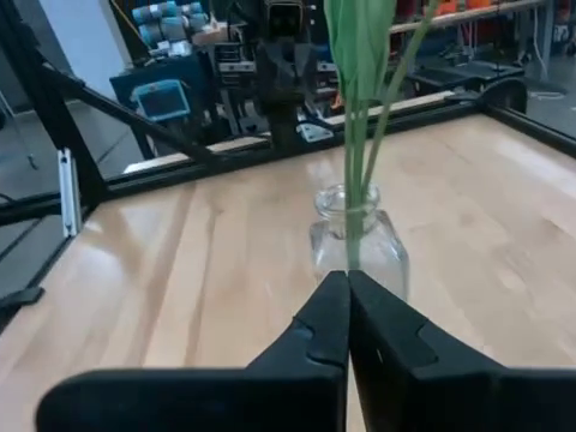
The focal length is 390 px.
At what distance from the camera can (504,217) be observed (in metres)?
0.41

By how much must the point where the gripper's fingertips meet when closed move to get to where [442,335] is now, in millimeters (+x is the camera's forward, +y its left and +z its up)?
(-41, -10, -2)

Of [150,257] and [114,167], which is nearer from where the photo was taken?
[150,257]

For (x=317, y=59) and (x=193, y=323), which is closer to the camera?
(x=193, y=323)

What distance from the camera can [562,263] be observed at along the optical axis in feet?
1.10

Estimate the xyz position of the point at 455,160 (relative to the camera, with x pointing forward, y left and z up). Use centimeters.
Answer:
(55.5, -24.6, 8.2)

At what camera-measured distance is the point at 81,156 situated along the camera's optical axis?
68.1cm

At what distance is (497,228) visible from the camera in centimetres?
39.8

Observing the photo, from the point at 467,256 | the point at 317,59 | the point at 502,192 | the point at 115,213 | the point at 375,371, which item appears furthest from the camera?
the point at 115,213

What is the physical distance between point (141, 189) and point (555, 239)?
0.64 metres

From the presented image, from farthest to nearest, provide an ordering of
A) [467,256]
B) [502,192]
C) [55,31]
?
[55,31] → [502,192] → [467,256]

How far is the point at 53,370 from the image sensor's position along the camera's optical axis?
1.226 ft

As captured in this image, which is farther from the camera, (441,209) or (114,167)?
(114,167)

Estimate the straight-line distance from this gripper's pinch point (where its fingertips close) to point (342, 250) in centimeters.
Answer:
15.8

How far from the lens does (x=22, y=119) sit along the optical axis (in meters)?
4.96

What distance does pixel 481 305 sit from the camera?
316 mm

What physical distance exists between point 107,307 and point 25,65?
41.1cm

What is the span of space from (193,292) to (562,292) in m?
0.35

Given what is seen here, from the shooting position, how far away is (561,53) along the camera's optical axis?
3.75m

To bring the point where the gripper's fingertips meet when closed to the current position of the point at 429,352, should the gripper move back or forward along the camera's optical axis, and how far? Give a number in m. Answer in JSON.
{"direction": "back", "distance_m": 0.047}

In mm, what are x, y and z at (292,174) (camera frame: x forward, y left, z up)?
(639, -8, 68)

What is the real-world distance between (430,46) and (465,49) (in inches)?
31.36

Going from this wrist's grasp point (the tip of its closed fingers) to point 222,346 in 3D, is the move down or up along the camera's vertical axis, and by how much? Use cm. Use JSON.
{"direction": "down", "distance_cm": 9.7}

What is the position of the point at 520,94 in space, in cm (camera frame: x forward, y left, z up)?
(67.8, -42.2, 22.2)

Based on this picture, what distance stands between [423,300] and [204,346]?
0.656 ft

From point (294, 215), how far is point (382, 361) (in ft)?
1.50

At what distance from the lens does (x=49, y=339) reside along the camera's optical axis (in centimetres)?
41.6
